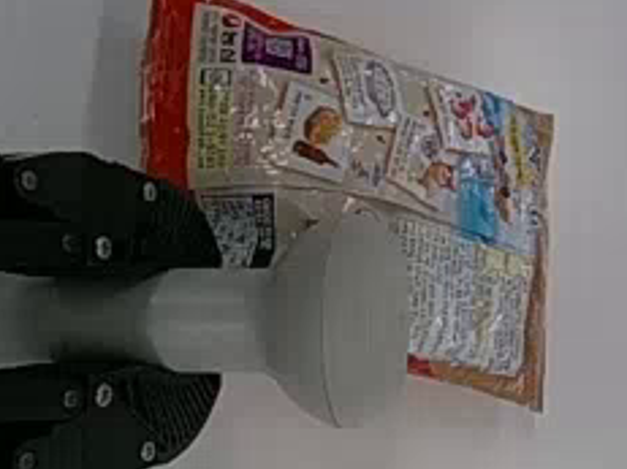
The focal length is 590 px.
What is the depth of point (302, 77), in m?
0.253
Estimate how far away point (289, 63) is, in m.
0.251
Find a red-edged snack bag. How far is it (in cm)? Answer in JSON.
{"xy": [305, 131], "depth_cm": 25.1}
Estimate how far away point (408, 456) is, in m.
0.307
